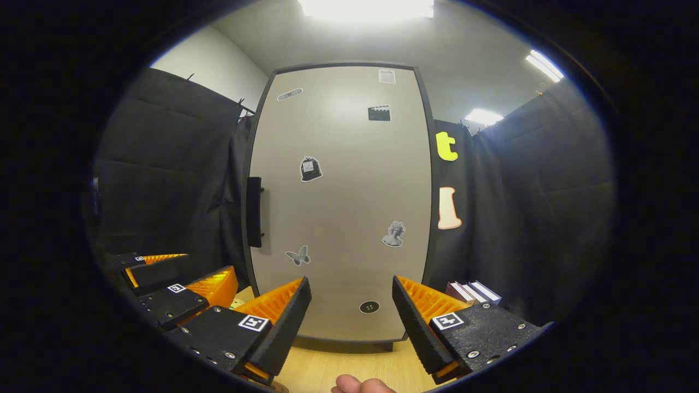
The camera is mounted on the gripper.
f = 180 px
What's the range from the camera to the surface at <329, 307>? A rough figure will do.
31 centimeters
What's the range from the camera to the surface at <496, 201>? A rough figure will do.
63 centimeters
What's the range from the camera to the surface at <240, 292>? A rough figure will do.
55 centimeters
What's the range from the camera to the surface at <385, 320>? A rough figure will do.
30 centimeters
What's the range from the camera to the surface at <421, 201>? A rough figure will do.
28 centimeters
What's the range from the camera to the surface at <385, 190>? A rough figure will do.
29 centimeters
